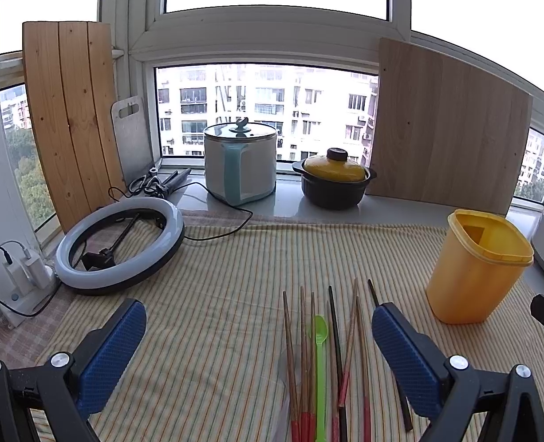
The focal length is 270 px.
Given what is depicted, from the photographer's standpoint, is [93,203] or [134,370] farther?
[93,203]

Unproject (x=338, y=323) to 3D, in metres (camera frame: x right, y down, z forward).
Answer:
(0.089, 0.133, 0.335)

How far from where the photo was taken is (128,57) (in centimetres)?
53.3

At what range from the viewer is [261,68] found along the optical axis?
0.629 m

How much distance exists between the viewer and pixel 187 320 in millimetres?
326

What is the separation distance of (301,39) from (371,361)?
0.637 meters

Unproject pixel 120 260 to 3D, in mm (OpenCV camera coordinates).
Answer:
(-243, 63, 391)

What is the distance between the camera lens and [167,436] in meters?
0.190

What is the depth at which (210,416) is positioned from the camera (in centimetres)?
21.8

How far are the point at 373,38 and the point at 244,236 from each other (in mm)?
546

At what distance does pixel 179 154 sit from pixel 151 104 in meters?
0.175

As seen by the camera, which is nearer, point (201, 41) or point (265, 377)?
point (265, 377)

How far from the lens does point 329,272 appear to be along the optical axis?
1.371ft

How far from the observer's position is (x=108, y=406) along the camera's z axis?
202 millimetres

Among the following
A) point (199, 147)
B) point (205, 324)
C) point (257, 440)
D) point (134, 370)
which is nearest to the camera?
point (257, 440)

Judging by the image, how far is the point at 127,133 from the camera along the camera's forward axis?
22.63 inches

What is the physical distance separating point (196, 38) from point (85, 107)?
307 millimetres

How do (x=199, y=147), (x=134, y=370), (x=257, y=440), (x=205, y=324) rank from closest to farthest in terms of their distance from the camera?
(x=257, y=440), (x=134, y=370), (x=205, y=324), (x=199, y=147)

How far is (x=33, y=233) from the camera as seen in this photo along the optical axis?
34.7cm

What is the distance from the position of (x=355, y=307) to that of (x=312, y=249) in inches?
5.62

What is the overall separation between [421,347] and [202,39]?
2.273ft

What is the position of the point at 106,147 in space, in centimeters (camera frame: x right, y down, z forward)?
(-35.6, -16.1, 50.1)
